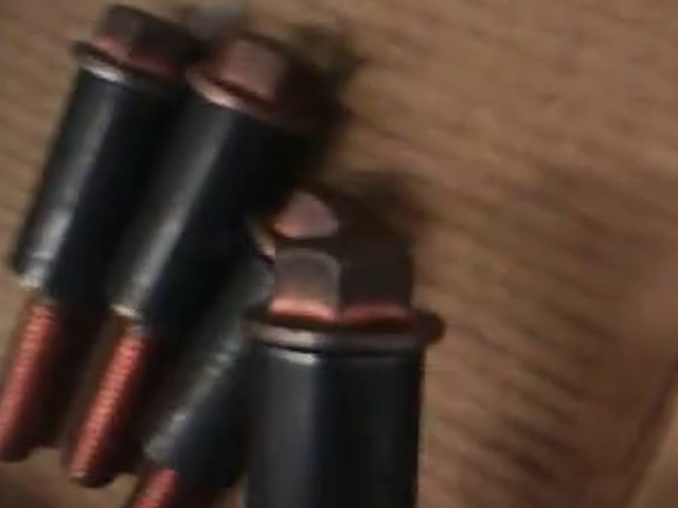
**How wide does the copper bolt at 39,374 measure (millimeters)?**
11 mm

**In terms of depth, which comes first from the camera: the cardboard box at 645,50 or the copper bolt at 39,374?**
the cardboard box

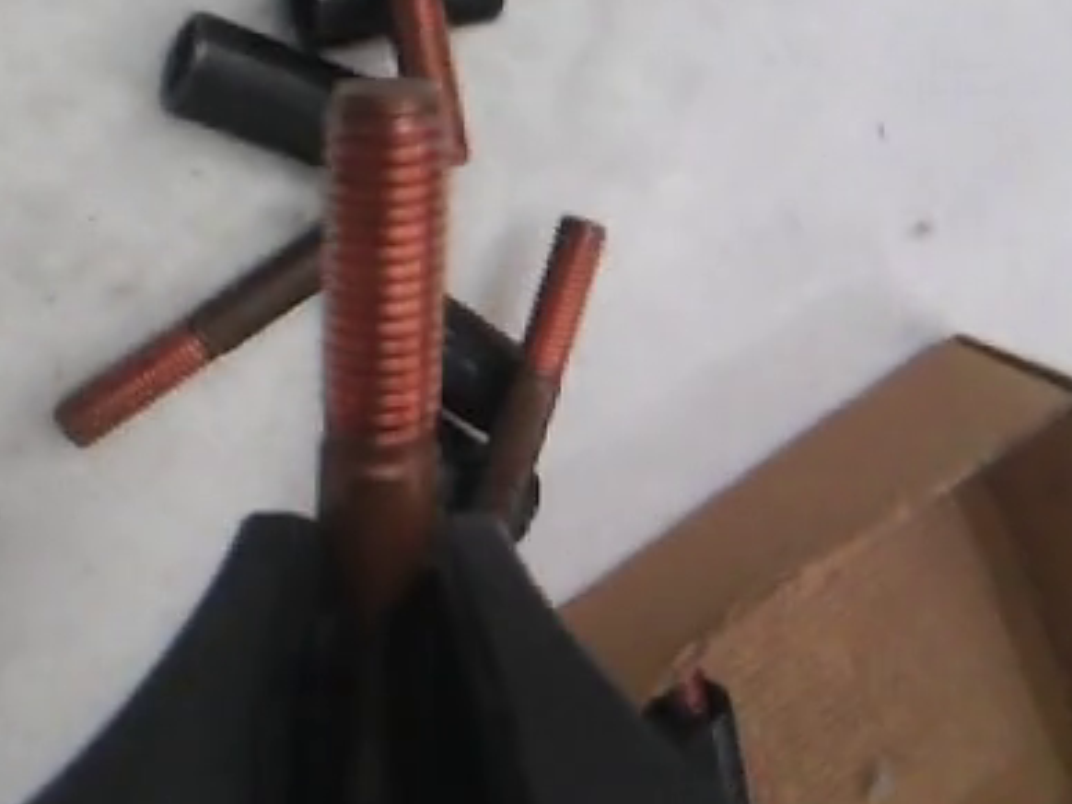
**In terms of depth, which comes first from the camera: the box at 932,603 or the copper bolt at 385,125?**
the copper bolt

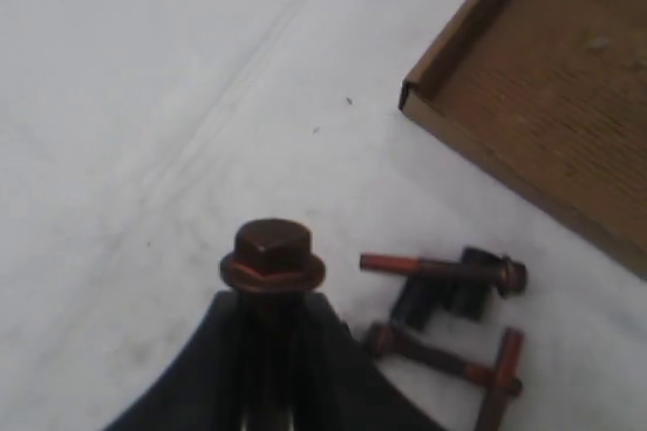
**In terms of depth, which comes first from the camera: the box at 531,82 or the copper-coloured hex-head bolt at 270,260?**
the copper-coloured hex-head bolt

